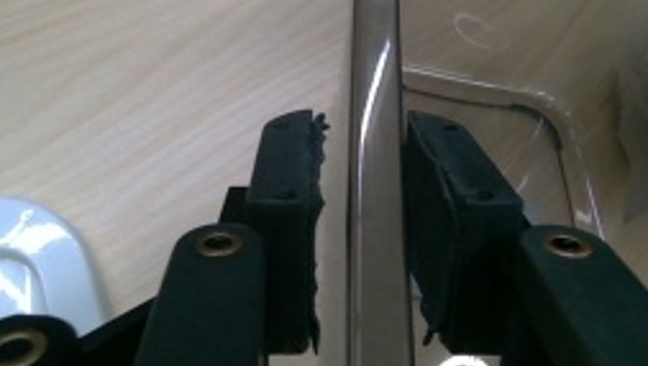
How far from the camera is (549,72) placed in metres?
0.296

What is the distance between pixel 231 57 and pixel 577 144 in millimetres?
184

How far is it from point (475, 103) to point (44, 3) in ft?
0.741

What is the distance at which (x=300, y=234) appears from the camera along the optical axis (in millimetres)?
79

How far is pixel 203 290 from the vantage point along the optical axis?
0.214ft

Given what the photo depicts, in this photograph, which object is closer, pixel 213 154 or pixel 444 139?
pixel 444 139

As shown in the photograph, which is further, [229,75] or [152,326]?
[229,75]

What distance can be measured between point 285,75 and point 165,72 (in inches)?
2.29

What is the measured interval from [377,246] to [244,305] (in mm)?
29

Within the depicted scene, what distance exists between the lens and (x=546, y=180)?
277mm

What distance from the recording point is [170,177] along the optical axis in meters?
0.236

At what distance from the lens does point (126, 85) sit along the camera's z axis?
0.833 ft

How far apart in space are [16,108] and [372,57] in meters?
0.196

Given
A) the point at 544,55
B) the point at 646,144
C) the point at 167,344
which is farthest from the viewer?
the point at 544,55

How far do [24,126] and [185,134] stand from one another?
6.8cm

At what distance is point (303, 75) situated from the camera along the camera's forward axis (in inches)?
10.89

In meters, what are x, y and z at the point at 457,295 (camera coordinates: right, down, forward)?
(0.019, 0.016, 0.082)

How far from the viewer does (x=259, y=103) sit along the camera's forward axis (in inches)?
10.38

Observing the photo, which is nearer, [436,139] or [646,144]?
[436,139]

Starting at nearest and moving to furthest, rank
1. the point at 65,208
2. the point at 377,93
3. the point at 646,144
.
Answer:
the point at 377,93, the point at 65,208, the point at 646,144

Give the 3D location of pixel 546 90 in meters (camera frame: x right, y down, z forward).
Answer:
(0.121, -0.051, 0.301)

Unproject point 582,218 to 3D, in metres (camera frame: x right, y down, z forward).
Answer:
(0.123, 0.017, 0.268)

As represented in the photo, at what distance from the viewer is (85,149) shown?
0.235 metres
